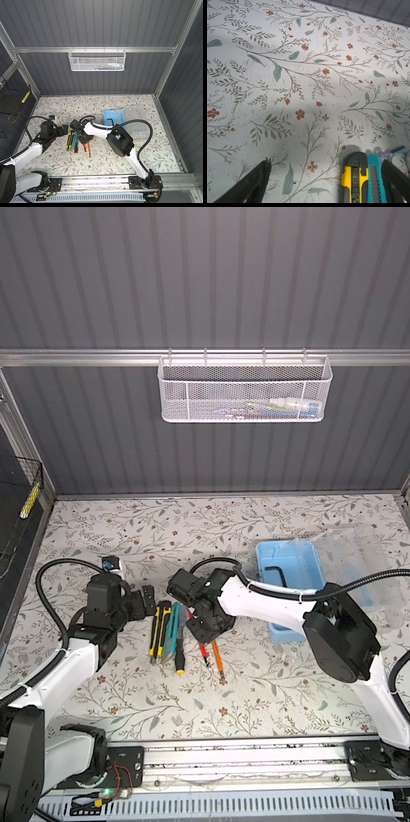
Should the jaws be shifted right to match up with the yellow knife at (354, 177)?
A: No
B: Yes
B

